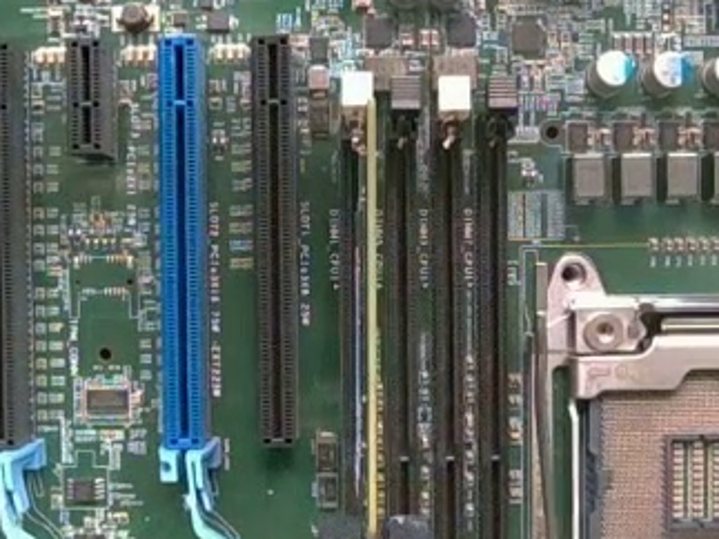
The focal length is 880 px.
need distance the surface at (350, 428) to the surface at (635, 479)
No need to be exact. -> They're about 7 centimetres apart.
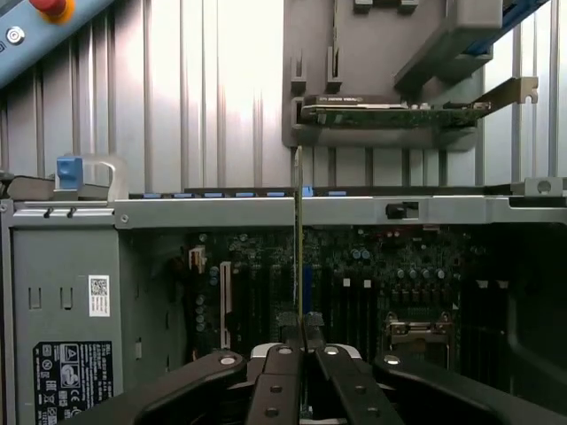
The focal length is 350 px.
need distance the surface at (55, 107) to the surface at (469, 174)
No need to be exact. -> They're about 45 centimetres apart.
